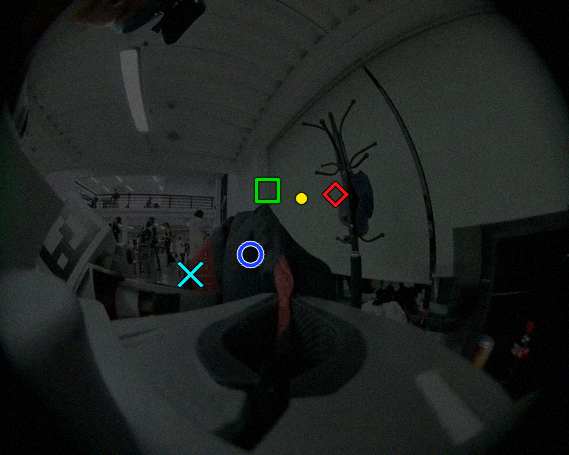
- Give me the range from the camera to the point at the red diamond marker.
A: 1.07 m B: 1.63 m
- A: 1.07 m
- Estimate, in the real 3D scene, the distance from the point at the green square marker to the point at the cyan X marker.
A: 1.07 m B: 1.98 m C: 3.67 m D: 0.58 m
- B: 1.98 m
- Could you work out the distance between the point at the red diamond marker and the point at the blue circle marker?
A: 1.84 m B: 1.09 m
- B: 1.09 m
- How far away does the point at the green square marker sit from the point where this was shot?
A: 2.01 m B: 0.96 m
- A: 2.01 m
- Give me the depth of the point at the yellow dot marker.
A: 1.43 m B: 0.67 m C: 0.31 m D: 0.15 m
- A: 1.43 m
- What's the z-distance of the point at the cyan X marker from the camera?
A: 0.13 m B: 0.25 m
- A: 0.13 m
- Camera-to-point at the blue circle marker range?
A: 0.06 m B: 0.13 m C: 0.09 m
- B: 0.13 m
